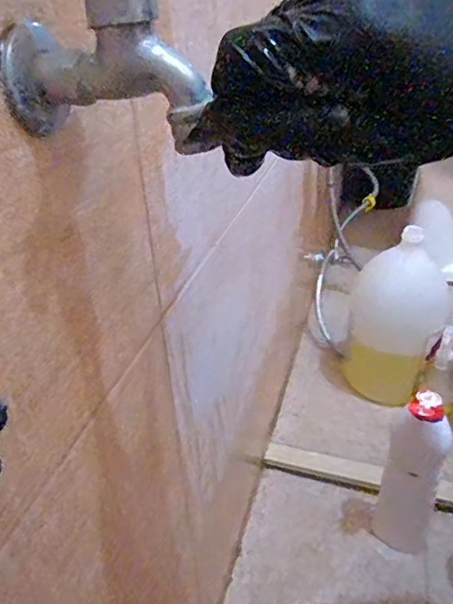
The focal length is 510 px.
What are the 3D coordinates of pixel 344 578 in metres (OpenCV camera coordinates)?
(0.146, 0.347, 0.672)

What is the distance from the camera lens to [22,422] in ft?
0.742

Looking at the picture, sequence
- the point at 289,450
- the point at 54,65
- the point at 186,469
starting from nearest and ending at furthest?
the point at 54,65 → the point at 186,469 → the point at 289,450

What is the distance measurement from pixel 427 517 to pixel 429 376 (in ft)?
0.693

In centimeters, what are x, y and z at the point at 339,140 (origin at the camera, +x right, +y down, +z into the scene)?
(4.3, -6.2, 19.6)

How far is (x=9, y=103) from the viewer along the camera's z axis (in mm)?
192

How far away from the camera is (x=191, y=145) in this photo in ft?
0.639

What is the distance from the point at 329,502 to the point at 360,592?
0.125 metres

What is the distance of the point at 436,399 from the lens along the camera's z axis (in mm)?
593

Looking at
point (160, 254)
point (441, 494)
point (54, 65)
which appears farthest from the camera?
point (441, 494)

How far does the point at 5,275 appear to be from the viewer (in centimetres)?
20.4

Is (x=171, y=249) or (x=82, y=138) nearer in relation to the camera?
(x=82, y=138)

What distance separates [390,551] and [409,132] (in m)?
0.658

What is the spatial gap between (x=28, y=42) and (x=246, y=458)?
701 mm

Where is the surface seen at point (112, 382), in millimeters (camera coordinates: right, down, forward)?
(-70, 49, 306)

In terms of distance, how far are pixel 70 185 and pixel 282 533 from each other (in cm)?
62.5

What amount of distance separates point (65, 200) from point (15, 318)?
0.063 metres

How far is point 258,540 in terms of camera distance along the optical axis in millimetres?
707

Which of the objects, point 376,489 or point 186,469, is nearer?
point 186,469

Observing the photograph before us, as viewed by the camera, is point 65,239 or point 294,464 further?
point 294,464

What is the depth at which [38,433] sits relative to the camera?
0.239 m

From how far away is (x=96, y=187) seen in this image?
0.858ft

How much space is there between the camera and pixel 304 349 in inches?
40.66
